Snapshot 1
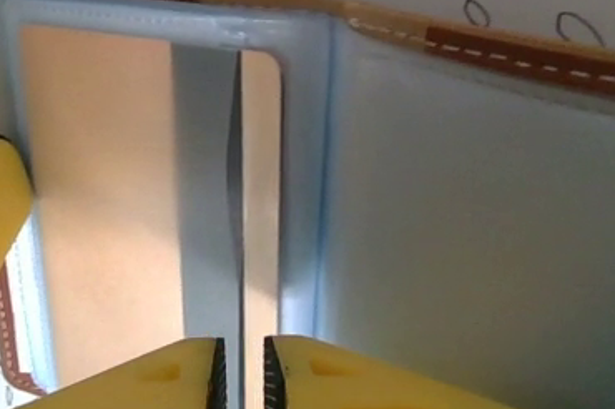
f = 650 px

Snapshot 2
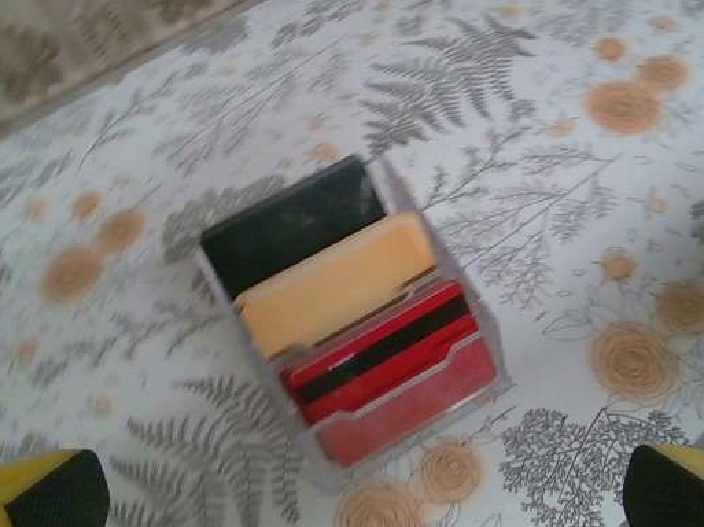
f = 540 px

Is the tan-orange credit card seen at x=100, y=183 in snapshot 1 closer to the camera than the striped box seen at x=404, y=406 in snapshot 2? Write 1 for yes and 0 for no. 1
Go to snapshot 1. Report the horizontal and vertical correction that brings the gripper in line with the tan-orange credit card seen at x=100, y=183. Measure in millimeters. 26 mm left, 11 mm up
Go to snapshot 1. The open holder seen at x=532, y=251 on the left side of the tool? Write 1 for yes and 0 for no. 0
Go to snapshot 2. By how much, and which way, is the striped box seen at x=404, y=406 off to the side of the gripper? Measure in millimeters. 20 mm right
